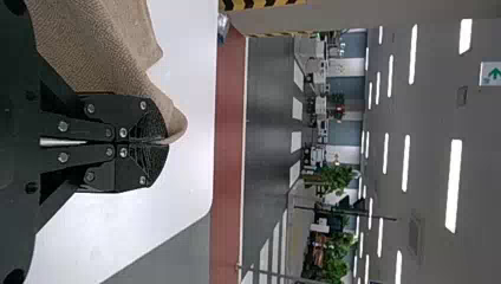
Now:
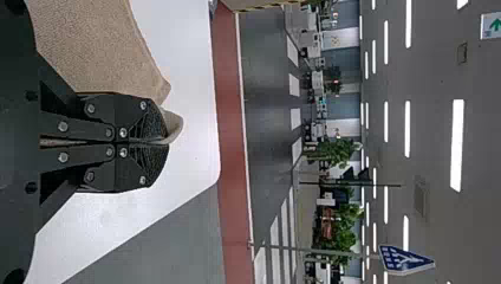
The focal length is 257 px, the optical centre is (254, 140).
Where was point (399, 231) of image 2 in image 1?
[392, 266]
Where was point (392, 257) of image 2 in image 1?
out of view
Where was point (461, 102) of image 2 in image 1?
[459, 142]
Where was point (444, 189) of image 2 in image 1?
[439, 229]
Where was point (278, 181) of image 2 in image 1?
[273, 203]
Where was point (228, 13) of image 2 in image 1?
[239, 37]
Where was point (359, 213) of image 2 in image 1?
[353, 243]
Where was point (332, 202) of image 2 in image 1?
[326, 229]
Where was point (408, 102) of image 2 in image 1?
[408, 136]
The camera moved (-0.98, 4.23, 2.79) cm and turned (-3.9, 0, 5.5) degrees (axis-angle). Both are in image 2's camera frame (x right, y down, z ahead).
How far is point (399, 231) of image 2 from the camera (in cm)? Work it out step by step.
Same point in image 1: (392, 266)
Lens distortion: small
Without the rotation = (392, 266) rotated by (3.9, 0, -5.5) degrees = (398, 232)
Shift in x = 398 - 399 = -1 px, too small to triangulate
Depth: about 668.0 cm
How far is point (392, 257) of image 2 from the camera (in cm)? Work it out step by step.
Same point in image 1: out of view, so can't triangulate
Depth: about 272.7 cm
